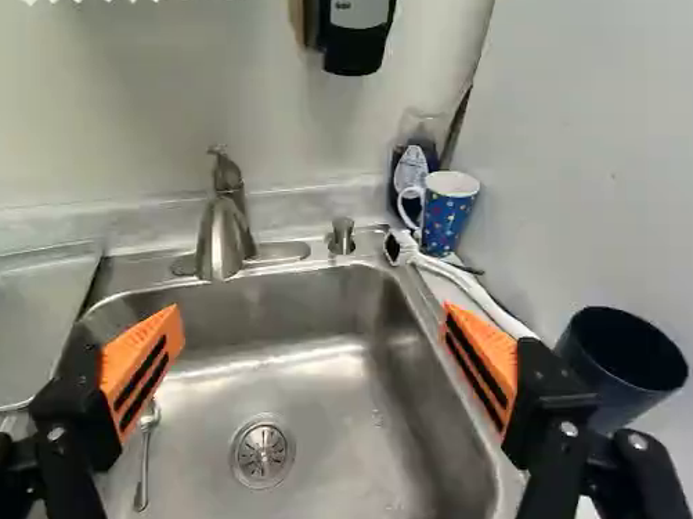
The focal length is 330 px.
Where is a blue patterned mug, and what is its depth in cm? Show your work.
Pixel: (448, 194)
Endpoints: (420, 236), (449, 171)
Apparent size = sqrt((449 - 420)^2 + (236 - 171)^2) = 71 px
True size: about 12.3 cm
Distance from the camera = focal length * true size / apparent size = 330 * 12.3 / 71 = 57.2 cm
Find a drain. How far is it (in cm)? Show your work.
Pixel: (263, 450)
Endpoints: (233, 440), (288, 468)
Apparent size = sqrt((288 - 233)^2 + (468 - 440)^2) = 62 px
True size: about 10.4 cm
Distance from the camera = focal length * true size / apparent size = 330 * 10.4 / 62 = 55.4 cm
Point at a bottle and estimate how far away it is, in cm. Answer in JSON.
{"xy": [421, 134], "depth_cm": 58.5}
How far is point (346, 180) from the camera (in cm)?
67.9
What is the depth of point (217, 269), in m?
0.349
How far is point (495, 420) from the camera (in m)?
0.130
